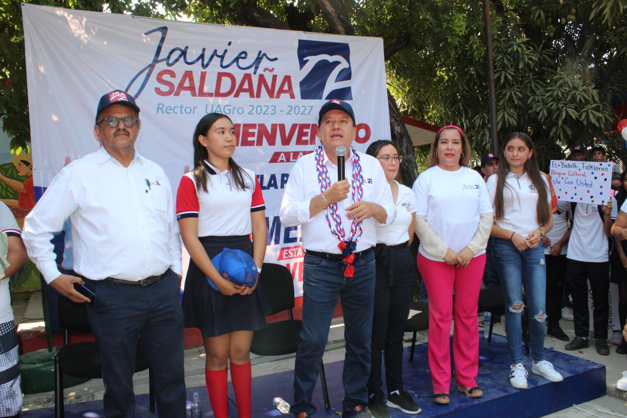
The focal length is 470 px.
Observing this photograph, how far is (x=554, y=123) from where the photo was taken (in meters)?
6.05

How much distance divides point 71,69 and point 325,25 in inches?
147

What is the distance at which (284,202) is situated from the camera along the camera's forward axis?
2.72m

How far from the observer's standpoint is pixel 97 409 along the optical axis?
3065mm

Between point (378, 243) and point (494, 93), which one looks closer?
point (378, 243)

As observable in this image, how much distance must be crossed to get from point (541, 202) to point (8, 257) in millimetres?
3450

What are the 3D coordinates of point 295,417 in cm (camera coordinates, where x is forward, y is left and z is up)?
(282, 11, -126)

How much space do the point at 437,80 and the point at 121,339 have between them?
5842 mm

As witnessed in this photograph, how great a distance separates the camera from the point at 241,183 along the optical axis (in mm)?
2669

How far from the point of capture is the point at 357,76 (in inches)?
192

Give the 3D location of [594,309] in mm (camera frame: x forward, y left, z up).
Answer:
(4480, -2686, -966)

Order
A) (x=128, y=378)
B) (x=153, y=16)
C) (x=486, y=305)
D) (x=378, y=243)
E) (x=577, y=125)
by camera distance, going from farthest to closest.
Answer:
(x=577, y=125)
(x=153, y=16)
(x=486, y=305)
(x=378, y=243)
(x=128, y=378)

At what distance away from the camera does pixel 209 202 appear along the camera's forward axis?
255cm

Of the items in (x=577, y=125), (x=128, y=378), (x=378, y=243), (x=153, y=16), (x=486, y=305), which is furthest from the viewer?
(x=577, y=125)

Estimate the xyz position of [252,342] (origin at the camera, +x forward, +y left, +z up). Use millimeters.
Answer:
(3105, 405, -884)

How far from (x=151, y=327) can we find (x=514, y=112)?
207 inches

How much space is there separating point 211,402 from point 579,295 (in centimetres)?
367

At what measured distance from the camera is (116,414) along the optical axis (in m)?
2.34

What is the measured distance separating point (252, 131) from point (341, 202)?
6.50 ft

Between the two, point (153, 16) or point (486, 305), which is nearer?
point (486, 305)

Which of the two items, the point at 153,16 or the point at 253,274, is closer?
the point at 253,274

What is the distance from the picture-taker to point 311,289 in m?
2.62

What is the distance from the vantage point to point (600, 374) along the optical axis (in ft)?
11.9
